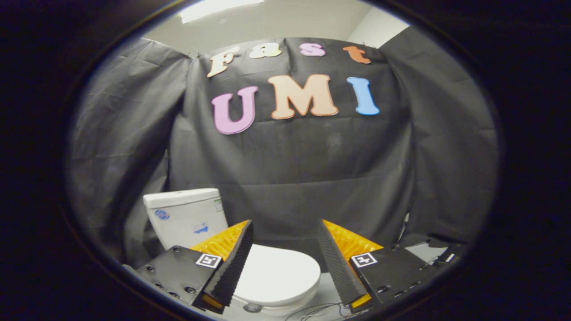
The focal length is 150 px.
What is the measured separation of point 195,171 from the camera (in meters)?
0.760

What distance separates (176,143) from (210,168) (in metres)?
0.338

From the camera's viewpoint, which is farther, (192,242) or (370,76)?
(370,76)

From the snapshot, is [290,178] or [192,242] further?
[290,178]

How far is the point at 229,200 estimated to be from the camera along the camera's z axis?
30.06 inches

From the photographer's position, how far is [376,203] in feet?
2.272

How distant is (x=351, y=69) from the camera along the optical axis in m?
0.650

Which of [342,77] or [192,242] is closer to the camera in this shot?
[192,242]

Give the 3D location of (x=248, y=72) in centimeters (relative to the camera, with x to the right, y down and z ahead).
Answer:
(-24.3, -66.1, 69.3)

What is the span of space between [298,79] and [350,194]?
0.776m

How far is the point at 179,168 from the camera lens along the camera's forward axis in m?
0.744

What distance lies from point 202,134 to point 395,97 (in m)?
1.257

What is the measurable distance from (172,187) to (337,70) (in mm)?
1346

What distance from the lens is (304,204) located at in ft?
2.407

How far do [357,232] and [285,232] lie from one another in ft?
1.394

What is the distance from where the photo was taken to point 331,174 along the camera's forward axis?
72.0cm

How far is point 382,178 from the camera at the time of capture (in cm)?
69.3

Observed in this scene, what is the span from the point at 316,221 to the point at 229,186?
525 millimetres

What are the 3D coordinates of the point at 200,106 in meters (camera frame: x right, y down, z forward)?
(-0.578, -0.452, 0.753)

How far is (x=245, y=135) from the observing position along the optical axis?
74.3 cm

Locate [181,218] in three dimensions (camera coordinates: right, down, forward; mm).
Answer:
(-359, 202, 364)
